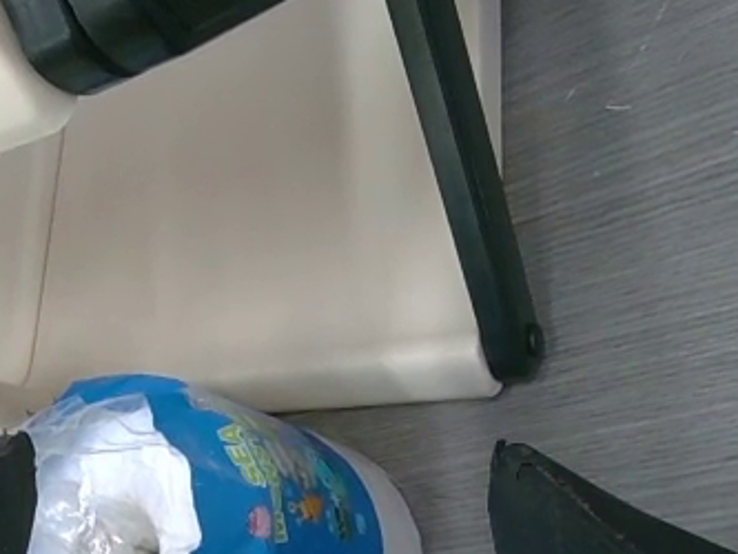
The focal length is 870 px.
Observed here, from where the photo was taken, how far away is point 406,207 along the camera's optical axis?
1.069 ft

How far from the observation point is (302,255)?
1.124 feet

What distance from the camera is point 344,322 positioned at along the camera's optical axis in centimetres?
32.3

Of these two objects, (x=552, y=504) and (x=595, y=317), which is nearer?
(x=552, y=504)

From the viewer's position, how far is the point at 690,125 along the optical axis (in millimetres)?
313

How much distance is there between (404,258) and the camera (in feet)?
1.049

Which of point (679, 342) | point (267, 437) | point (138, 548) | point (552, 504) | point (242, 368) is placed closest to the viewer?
point (552, 504)

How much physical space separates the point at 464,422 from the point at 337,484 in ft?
0.213

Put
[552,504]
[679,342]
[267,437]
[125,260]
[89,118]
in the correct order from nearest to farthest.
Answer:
[552,504]
[267,437]
[679,342]
[125,260]
[89,118]

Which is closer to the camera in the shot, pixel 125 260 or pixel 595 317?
pixel 595 317

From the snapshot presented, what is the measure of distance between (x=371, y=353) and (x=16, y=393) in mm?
133

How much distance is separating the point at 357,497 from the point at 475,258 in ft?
0.280

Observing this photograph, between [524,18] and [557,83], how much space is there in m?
0.034

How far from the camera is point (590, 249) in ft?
1.033

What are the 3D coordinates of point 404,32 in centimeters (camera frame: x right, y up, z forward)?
(0.9, 7.0, 25.9)

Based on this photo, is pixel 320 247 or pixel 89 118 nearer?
pixel 320 247

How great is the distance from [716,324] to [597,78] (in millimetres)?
103

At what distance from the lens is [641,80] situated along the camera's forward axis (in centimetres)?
32.7

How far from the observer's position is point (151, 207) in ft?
1.285

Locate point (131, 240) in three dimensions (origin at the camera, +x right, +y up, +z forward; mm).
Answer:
(-109, 17, 392)

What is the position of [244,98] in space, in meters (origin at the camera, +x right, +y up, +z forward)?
(-0.055, 0.077, 0.384)

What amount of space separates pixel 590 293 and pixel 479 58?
9.4 cm

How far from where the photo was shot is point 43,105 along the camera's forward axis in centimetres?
13.5
